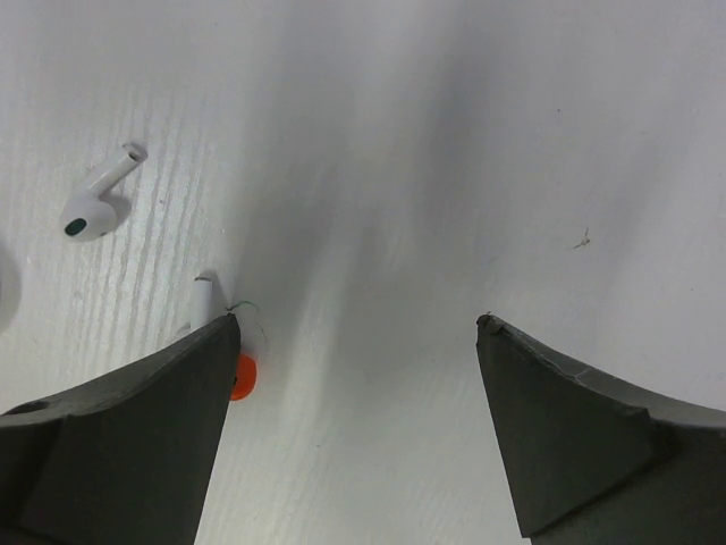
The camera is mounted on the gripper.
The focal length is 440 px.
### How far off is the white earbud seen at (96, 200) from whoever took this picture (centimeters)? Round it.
13 centimeters

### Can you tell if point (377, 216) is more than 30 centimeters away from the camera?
No

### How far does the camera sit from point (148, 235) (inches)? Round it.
6 inches

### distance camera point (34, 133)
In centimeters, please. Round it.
13 centimeters

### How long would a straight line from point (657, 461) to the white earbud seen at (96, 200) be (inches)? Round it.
6 inches

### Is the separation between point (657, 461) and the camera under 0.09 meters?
Yes

